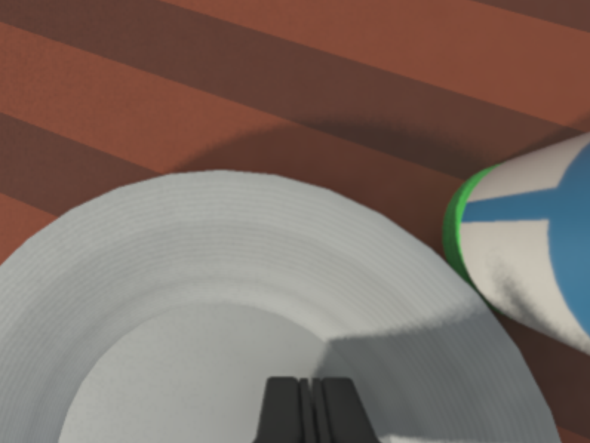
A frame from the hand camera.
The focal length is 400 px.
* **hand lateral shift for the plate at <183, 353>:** 1.4 inches to the left.
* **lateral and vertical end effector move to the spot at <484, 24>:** 2.2 inches to the right and 4.2 inches up.
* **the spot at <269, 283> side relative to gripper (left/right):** Left.
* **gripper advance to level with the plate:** 0.5 inches.
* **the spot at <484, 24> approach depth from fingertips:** 1.4 inches.
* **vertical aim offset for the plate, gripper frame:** 0.4 inches up.
